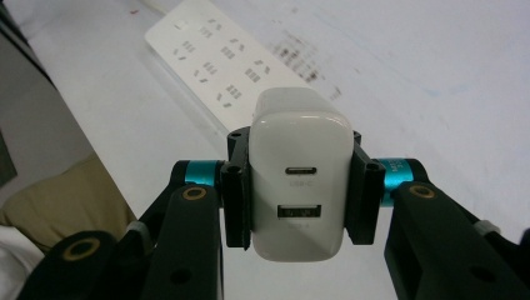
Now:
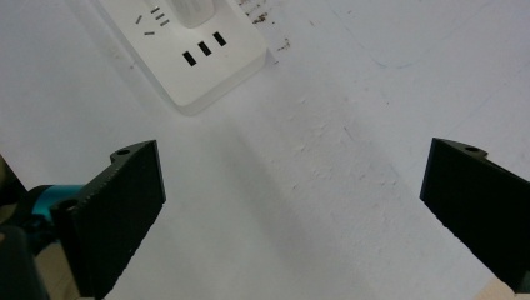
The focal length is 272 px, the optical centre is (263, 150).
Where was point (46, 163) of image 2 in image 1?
hidden
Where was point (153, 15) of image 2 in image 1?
[228, 91]
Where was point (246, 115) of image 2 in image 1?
hidden
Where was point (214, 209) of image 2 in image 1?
hidden
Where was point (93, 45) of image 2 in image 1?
[187, 121]
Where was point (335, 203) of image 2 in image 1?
hidden
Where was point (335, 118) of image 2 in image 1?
[395, 148]
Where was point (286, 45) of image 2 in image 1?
[338, 94]
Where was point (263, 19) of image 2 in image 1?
[314, 77]
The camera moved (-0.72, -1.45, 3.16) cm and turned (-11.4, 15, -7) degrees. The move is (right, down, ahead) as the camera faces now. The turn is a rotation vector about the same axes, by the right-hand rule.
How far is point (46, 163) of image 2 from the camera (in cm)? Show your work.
Match in image 1: hidden, so can't triangulate
Depth: about 21.2 cm
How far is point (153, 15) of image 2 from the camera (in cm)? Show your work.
Match in image 1: (228, 91)
Lens distortion: small
Corrected for the turn = (228, 91) rotated by (11.4, -15, 7) degrees = (158, 15)
Shift in x = 158 - 153 = 5 px, too small to triangulate
Depth: about 20.5 cm
